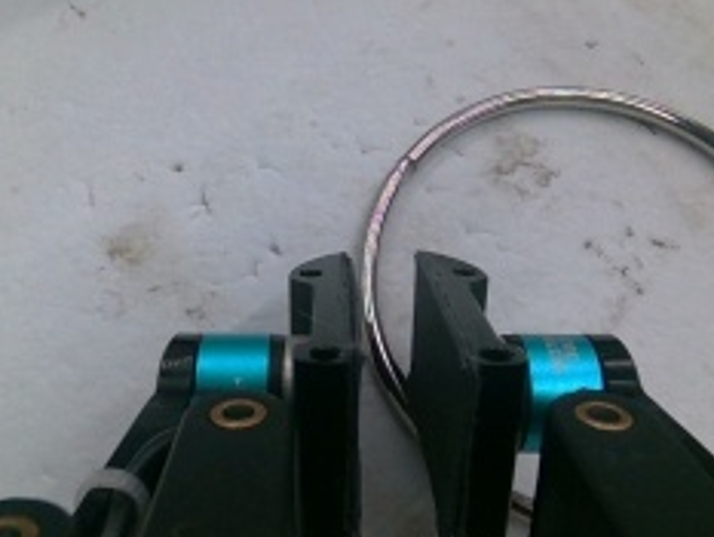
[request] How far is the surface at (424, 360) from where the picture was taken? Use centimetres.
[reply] 9.2 cm.
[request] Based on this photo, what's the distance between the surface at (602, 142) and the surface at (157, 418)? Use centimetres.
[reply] 10.6 cm.
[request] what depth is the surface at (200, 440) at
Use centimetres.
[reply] 6.4 cm.
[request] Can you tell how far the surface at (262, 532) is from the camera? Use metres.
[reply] 0.053 m.
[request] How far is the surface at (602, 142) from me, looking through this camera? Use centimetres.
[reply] 13.9 cm.
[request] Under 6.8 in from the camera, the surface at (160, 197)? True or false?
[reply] True.
